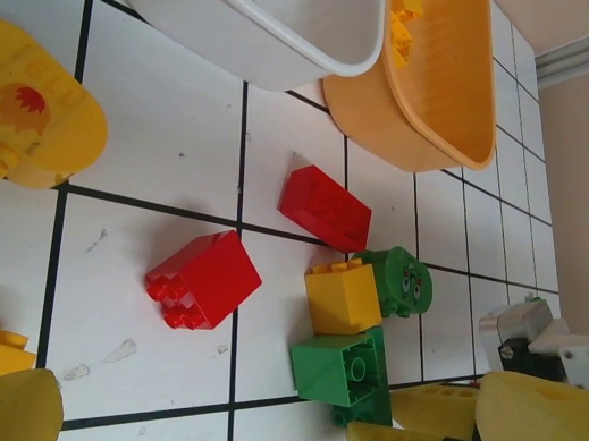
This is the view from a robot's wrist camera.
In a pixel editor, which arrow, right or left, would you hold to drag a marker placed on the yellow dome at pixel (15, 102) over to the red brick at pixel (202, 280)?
Right
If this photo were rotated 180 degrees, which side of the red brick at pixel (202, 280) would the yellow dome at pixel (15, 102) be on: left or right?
Right
